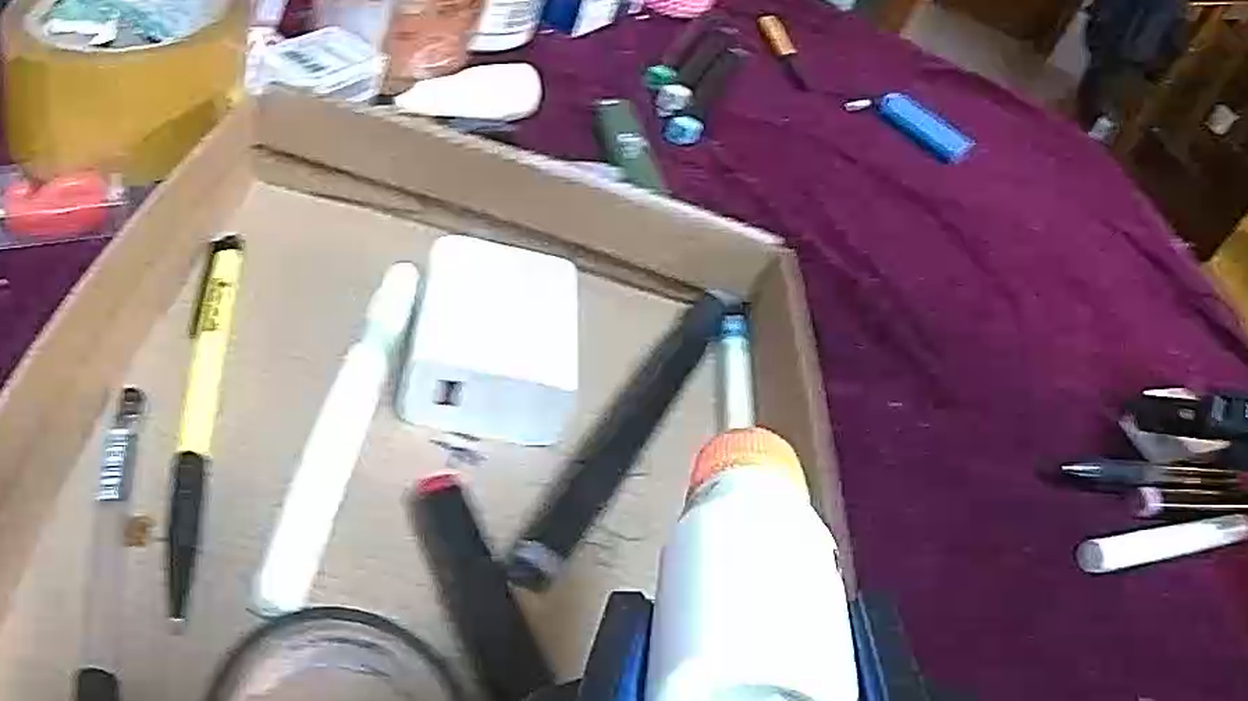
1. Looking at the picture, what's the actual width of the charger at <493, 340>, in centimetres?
That'd be about 4.8 centimetres.
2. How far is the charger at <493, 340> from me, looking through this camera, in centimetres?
23.4 centimetres from the camera.
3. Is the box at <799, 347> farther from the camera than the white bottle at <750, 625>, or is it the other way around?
The box, it's more distant.
